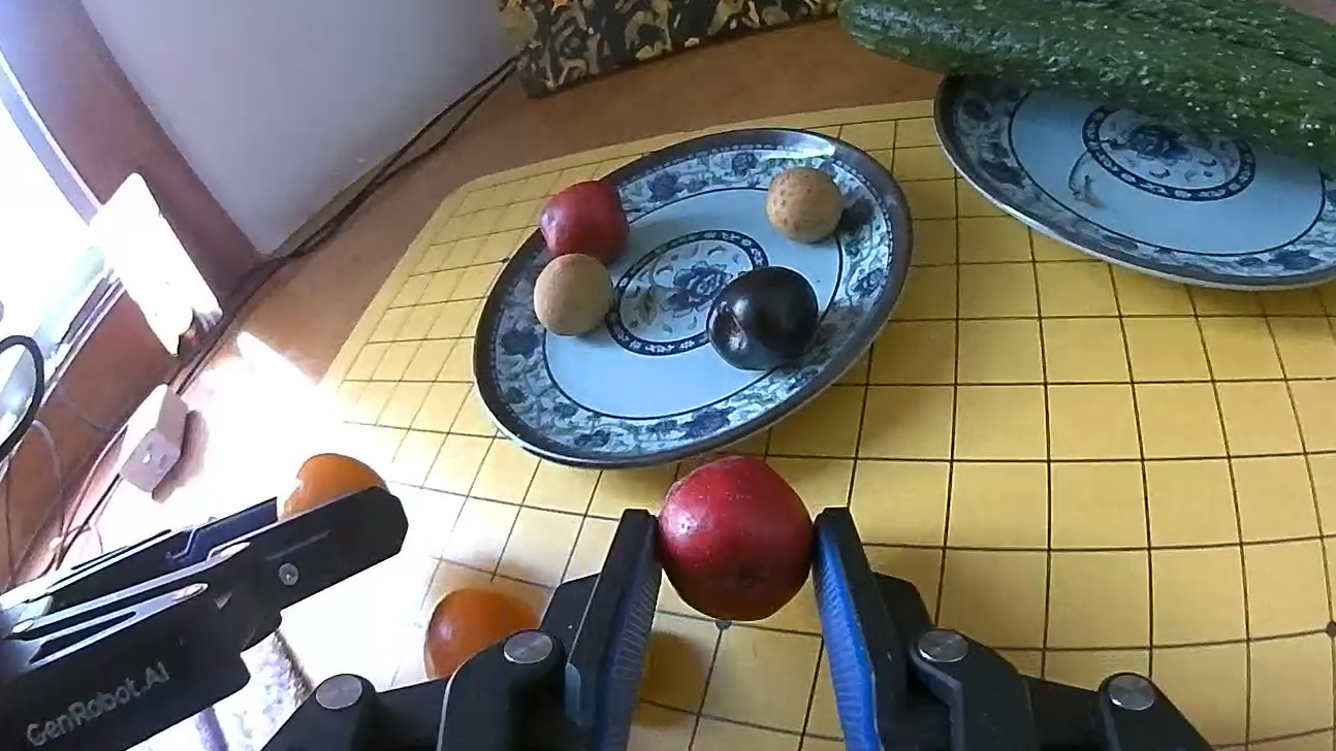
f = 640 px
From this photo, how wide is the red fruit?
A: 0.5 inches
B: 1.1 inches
B
